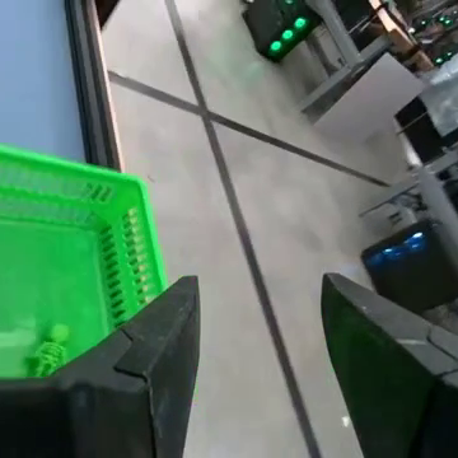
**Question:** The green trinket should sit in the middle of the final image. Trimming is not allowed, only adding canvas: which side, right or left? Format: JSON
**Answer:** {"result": "left"}

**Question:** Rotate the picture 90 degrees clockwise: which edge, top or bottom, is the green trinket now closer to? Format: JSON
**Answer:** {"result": "top"}

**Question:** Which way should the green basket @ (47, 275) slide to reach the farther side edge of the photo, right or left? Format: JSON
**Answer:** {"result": "right"}

